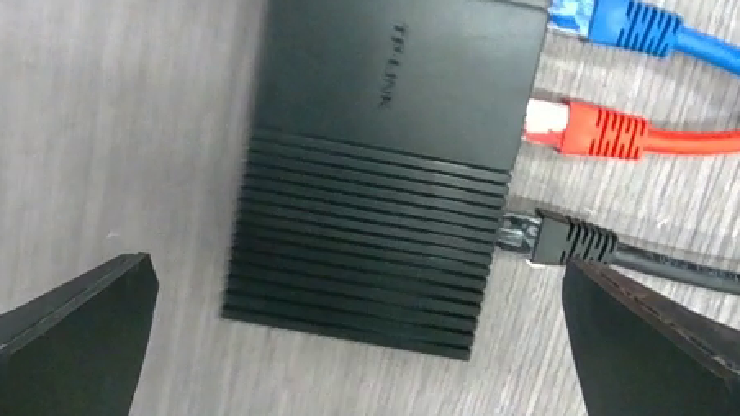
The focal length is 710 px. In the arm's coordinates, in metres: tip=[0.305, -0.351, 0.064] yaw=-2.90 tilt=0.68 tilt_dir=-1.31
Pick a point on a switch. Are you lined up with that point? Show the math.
Switch: pixel (395, 69)
Where the gripper would land if lowered vertically: (357, 243)
Gap right in the image ≈ 0.008 m
Gap up in the image ≈ 0.042 m
Image right, in the arm's axes = (cos(yaw), sin(yaw)) = (cos(-2.90), sin(-2.90)) = (-0.971, -0.239)
Image up, in the arm's axes = (-sin(yaw), cos(yaw)) = (0.239, -0.971)
Move = gap right * image right + gap up * image up = 0.008 * (-0.971, -0.239) + 0.042 * (0.239, -0.971) = (0.002, -0.043) m
New position = tip + move = (0.305, -0.351) + (0.002, -0.043) = (0.307, -0.394) m
Length of the move = sqrt(0.002^2 + (-0.043)^2) = 0.043 m
Lined up (within 0.02 m)? 0.043 >= 0.02, so no
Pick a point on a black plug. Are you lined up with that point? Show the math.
Black plug: pixel (568, 238)
Where the gripper would land if lowered vertically: (357, 243)
Gap right in the image ≈ 0.054 m
Gap up in the image ≈ -0.002 m
Image right, in the arm's axes = (cos(yaw), sin(yaw)) = (cos(-2.90), sin(-2.90)) = (-0.971, -0.239)
Image up, in the arm's axes = (-sin(yaw), cos(yaw)) = (0.239, -0.971)
Move = gap right * image right + gap up * image up = 0.054 * (-0.971, -0.239) + (-0.002) * (0.239, -0.971) = (-0.053, -0.011) m
New position = tip + move = (0.305, -0.351) + (-0.053, -0.011) = (0.252, -0.362) m
Length of the move = sqrt((-0.053)^2 + (-0.011)^2) = 0.054 m
Lined up (within 0.02 m)? 0.054 >= 0.02, so no
